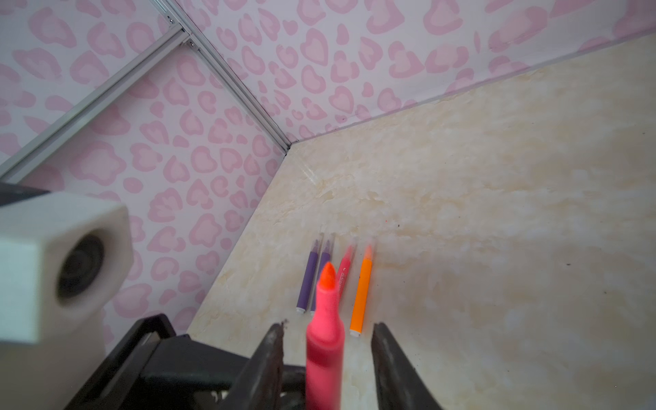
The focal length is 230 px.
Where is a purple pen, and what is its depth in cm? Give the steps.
Location: (308, 278)
Opposite edges: (300, 312), (320, 233)
Size in the image = √((320 - 300)² + (312 - 233)²) = 81 px
Real size ≈ 14.1 cm
Distance = focal length × real size / size in the image = 230 × 14.1 / 81 = 40.0 cm
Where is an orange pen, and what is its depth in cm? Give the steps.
Location: (365, 271)
Opposite edges: (354, 335), (371, 239)
Size in the image = √((371 - 354)² + (335 - 239)²) = 97 px
Real size ≈ 13.4 cm
Distance = focal length × real size / size in the image = 230 × 13.4 / 97 = 31.8 cm
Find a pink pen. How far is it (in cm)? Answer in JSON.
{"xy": [344, 267], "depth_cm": 36.0}
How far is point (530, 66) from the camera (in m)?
0.40
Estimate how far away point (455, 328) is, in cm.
24.6
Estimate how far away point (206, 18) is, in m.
0.58
